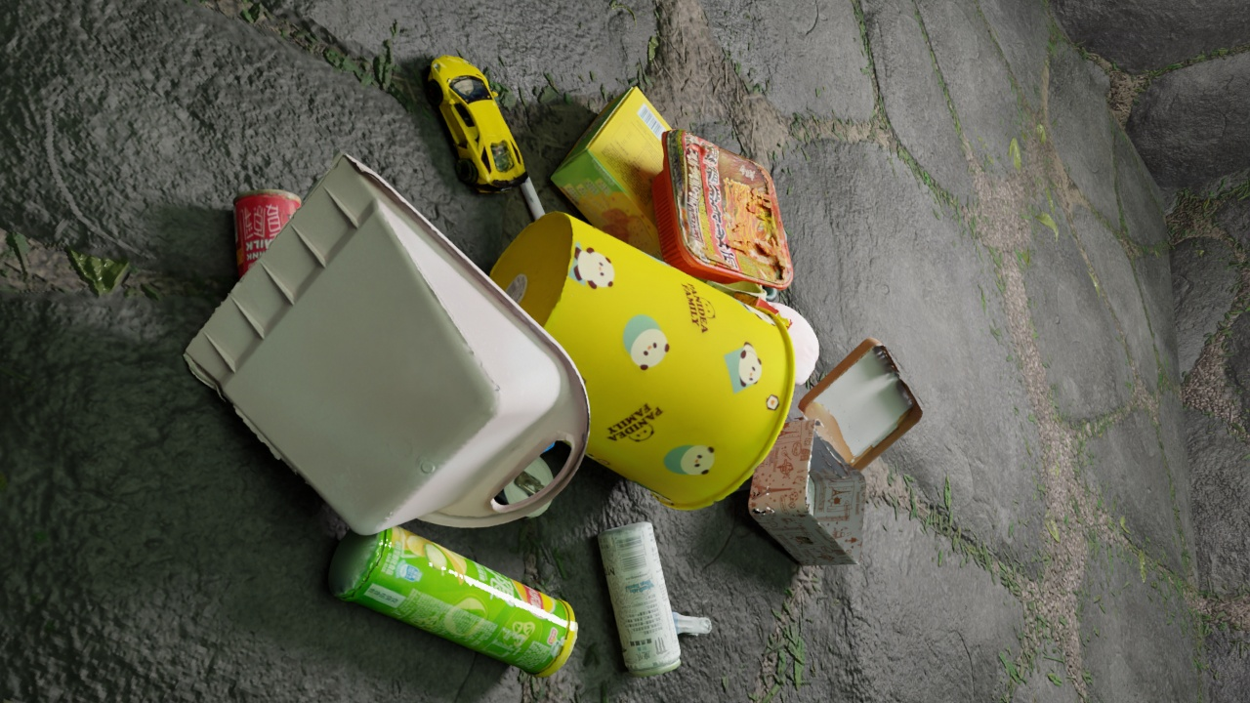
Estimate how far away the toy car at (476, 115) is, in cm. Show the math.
Edges: (446, 55), (499, 192)
Actual size ≈ 15.2 cm
Size in pixels = √((499 − 446)² + (192 − 55)²) = 147 px
Focal length ≈ 900 px
Distance = focal length × actual size ÷ size in pixels = 900 × 15.2 ÷ 147 = 93.1 cm
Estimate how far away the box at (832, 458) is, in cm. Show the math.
Edges: (880, 342), (789, 553)
Actual size ≈ 29.2 cm
Size in pixels = √((880 − 789)² + (553 − 342)²) = 230 px
Distance = focal length × actual size ÷ size in pixels = 900 × 29.2 ÷ 230 = 114.3 cm
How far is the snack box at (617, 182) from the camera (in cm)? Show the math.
Edges: (637, 86), (638, 249)
Actual size ≈ 19.2 cm
Size in pixels = √((638 − 637)² + (249 − 86)²) = 163 px
Distance = focal length × actual size ÷ size in pixels = 900 × 19.2 ÷ 163 = 106.0 cm
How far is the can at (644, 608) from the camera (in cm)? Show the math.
Edges: (624, 526), (656, 674)
Actual size ≈ 15.5 cm
Size in pixels = √((656 − 624)² + (674 − 526)²) = 151 px
Distance = focal length × actual size ÷ size in pixels = 900 × 15.5 ÷ 151 = 92.4 cm
